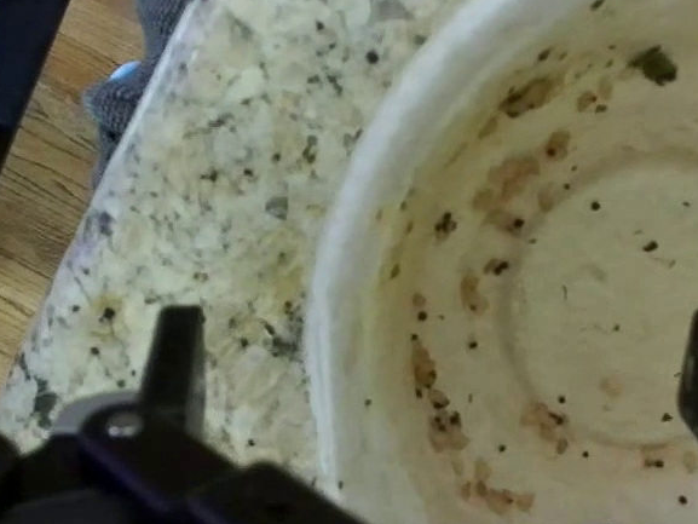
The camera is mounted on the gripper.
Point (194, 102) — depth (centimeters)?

I'd say 25.3 centimeters.

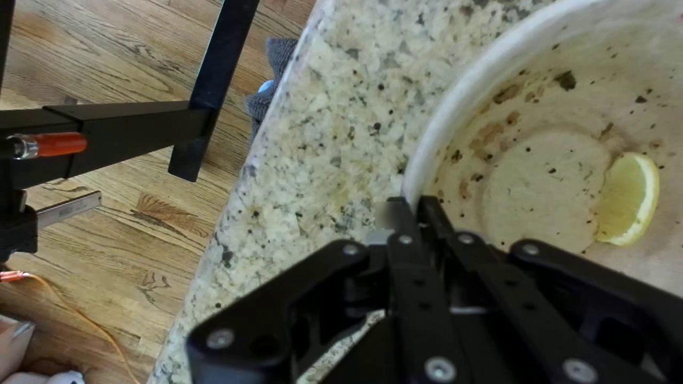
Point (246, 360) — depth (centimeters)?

I'd say 8.3 centimeters.

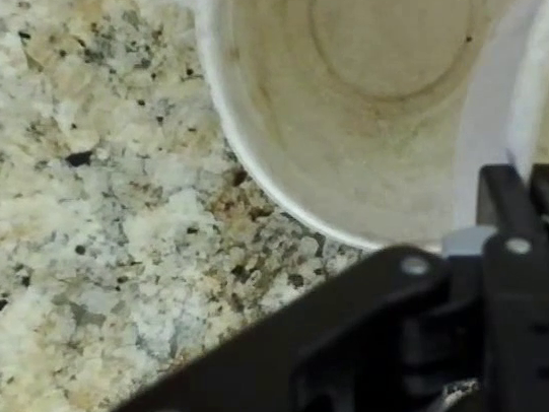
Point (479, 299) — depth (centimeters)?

I'd say 11.6 centimeters.

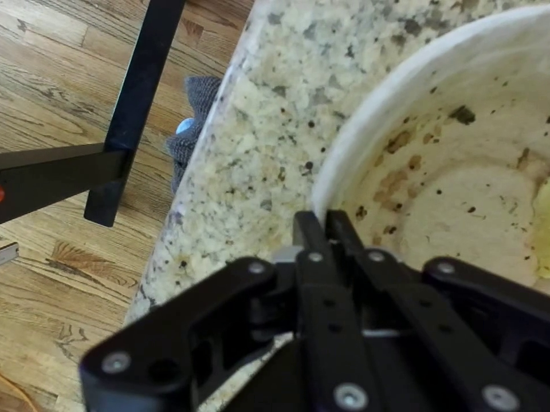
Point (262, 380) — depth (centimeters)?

I'd say 8.3 centimeters.

